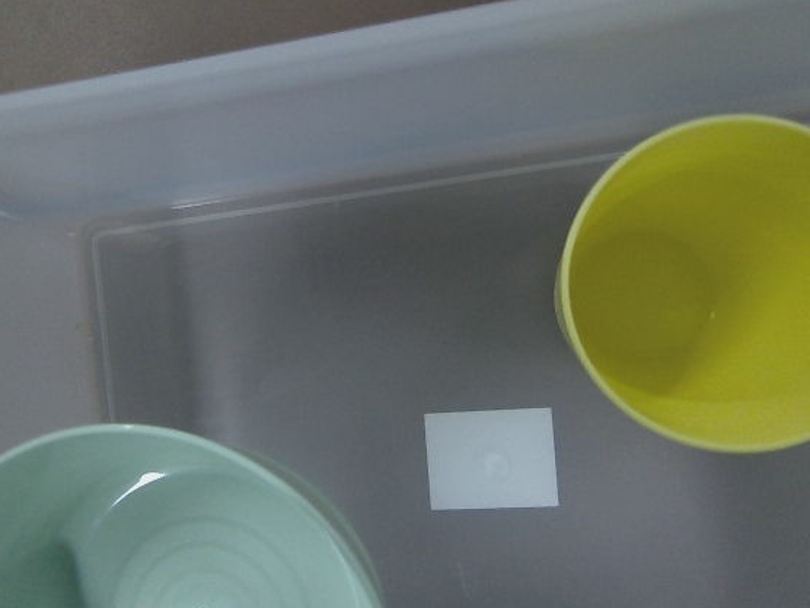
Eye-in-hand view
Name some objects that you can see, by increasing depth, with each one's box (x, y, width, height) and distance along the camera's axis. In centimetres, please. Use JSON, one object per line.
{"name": "yellow cup", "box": [555, 115, 255, 337], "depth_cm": 23.3}
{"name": "white square paper", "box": [424, 408, 135, 102], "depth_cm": 24.4}

